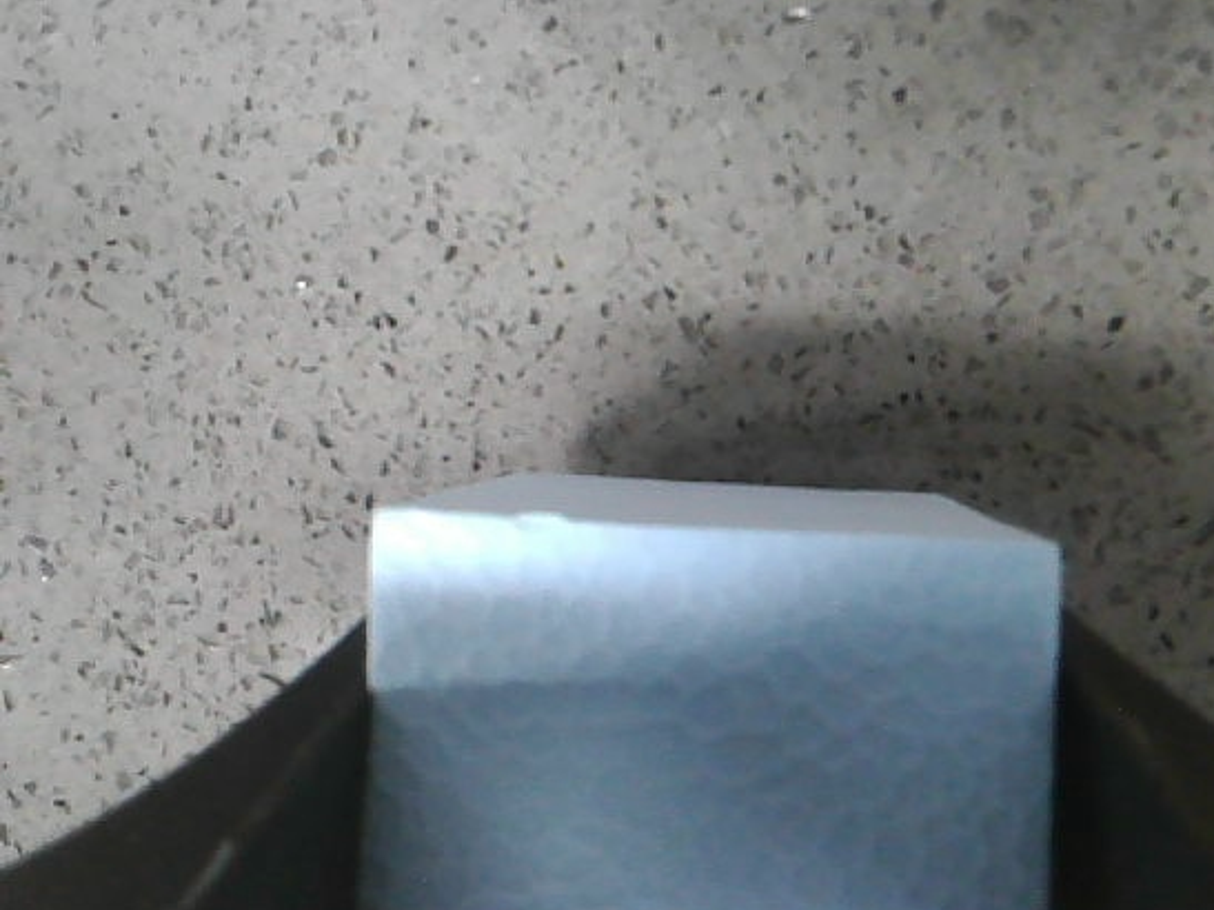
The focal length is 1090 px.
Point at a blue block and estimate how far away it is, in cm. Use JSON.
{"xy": [669, 700], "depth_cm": 9.5}
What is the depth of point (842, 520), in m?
0.109
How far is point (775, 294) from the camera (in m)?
0.165
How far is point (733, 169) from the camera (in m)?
0.166
